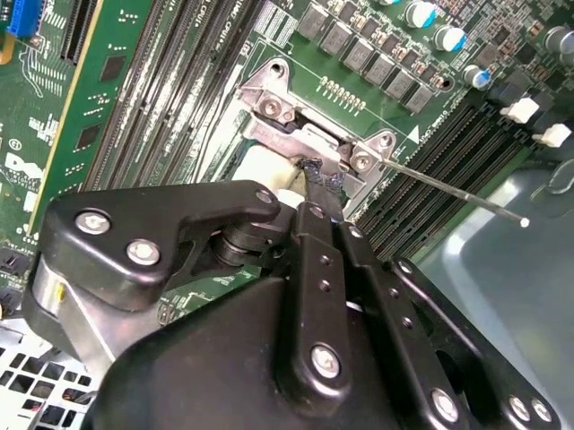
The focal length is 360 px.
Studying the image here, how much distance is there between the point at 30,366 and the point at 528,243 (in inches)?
12.07

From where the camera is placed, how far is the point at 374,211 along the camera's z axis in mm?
175

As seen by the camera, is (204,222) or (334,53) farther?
(334,53)

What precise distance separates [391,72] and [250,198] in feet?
0.248

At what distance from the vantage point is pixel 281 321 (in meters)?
0.075

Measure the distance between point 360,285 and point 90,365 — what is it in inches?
2.66

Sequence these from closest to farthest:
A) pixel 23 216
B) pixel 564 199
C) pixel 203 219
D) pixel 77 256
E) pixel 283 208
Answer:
1. pixel 77 256
2. pixel 203 219
3. pixel 283 208
4. pixel 564 199
5. pixel 23 216

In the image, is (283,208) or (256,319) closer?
(256,319)

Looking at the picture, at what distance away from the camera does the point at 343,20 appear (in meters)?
0.129

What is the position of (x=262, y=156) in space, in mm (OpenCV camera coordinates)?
(-10, -24, 152)

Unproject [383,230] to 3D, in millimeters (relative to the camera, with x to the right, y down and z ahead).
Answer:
(50, 9, 181)

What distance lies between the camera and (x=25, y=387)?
0.758ft

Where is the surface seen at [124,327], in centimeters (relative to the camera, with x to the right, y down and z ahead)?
(-3.0, 2.1, 6.6)

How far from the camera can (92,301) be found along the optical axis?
0.067 metres

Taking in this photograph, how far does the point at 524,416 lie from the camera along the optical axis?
77mm

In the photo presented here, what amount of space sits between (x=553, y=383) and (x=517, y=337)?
2.0 cm

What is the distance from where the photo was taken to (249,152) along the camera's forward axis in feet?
0.494

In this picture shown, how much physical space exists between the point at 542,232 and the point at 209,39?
15.5 cm

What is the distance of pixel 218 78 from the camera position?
0.141 metres

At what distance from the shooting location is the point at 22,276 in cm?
19.8

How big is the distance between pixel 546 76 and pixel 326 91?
0.090 metres

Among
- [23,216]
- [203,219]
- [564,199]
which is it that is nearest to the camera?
[203,219]
